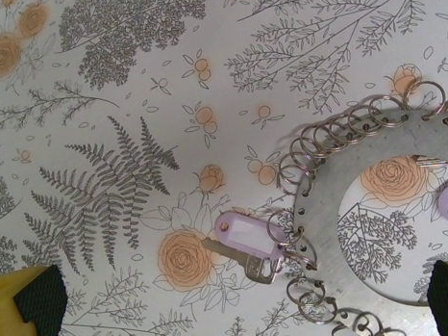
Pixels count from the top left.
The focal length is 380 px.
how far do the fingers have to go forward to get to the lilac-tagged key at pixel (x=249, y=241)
0.121 m or so.
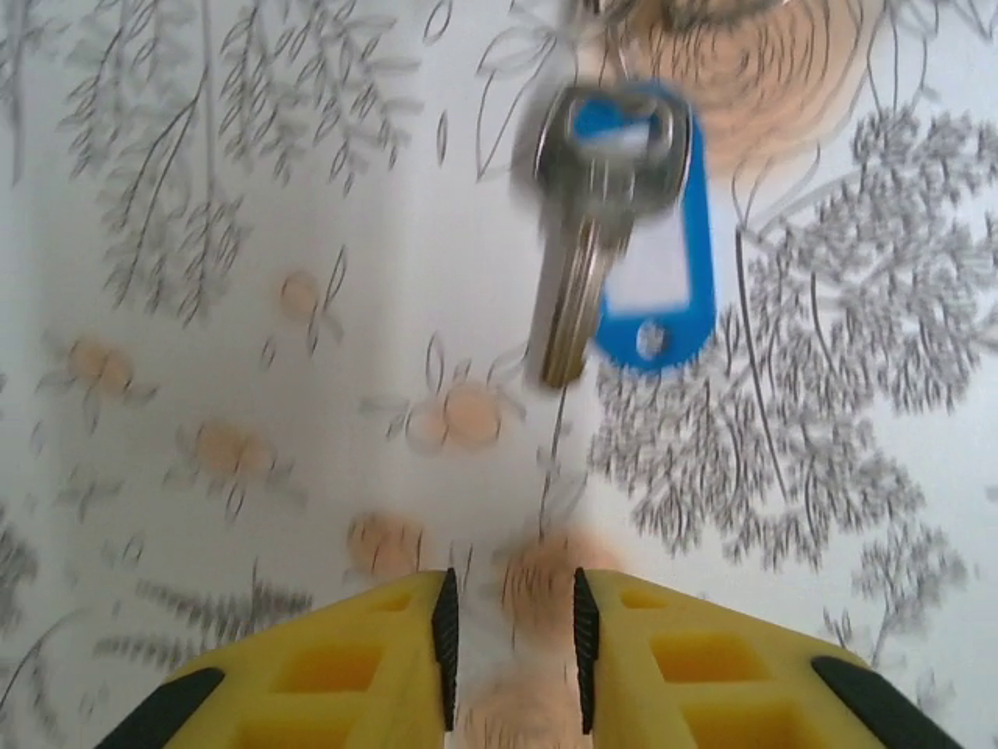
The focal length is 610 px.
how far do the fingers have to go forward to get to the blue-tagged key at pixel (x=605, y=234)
0.037 m or so.
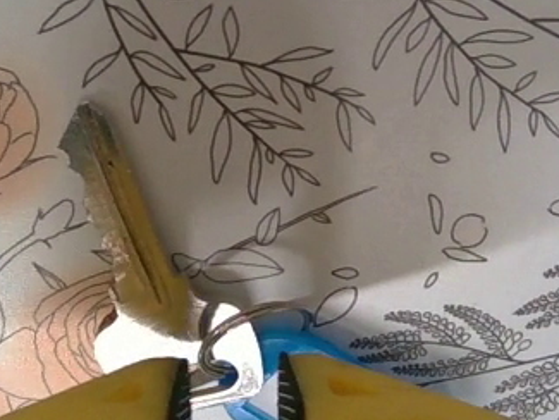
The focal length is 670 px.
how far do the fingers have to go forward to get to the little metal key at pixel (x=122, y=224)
0.012 m or so.
